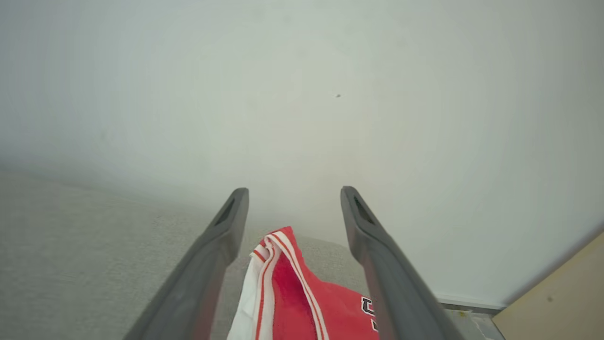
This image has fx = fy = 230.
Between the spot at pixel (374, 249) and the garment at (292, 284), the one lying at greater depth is the garment at (292, 284).
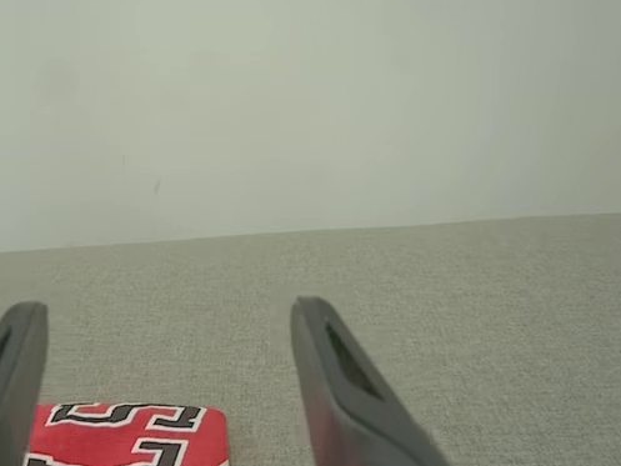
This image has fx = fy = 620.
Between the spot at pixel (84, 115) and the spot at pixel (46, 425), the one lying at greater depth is the spot at pixel (84, 115).
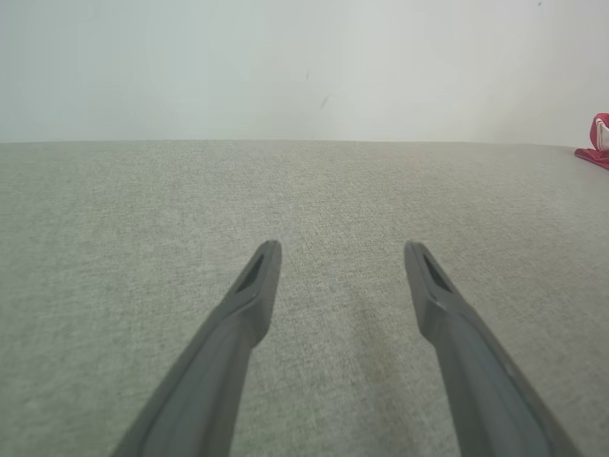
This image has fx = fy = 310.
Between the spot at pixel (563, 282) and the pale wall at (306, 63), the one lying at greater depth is the pale wall at (306, 63).
